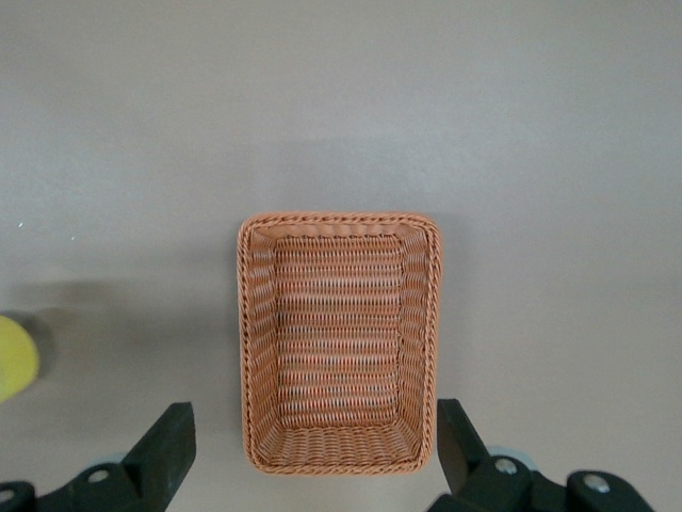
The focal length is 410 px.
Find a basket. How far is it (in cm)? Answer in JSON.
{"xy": [339, 341], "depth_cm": 56.9}
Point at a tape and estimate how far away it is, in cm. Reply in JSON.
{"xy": [16, 357], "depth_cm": 51.9}
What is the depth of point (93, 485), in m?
0.099
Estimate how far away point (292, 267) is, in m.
0.556
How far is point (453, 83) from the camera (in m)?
0.523
